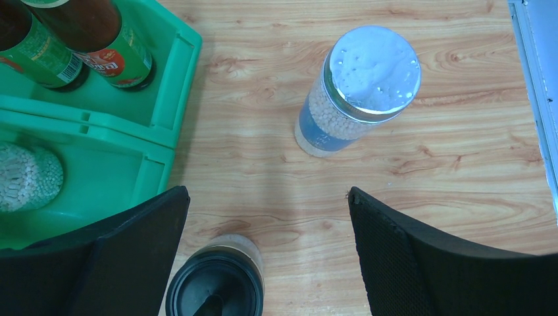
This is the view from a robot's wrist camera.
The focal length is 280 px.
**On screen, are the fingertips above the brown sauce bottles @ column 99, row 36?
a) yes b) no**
b

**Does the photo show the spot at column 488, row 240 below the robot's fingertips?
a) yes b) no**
a

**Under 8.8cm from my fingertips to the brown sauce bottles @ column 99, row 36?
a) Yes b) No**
b

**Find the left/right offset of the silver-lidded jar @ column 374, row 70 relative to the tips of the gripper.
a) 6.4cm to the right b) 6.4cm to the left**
a

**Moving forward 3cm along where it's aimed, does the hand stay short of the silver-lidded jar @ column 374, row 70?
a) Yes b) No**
a

